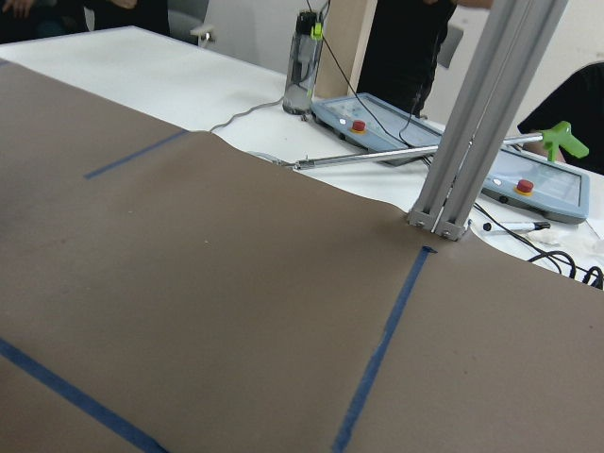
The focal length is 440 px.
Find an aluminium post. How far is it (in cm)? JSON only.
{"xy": [481, 123], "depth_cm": 45.3}
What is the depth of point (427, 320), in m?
0.43
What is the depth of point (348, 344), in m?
0.39
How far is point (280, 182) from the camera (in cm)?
59.7
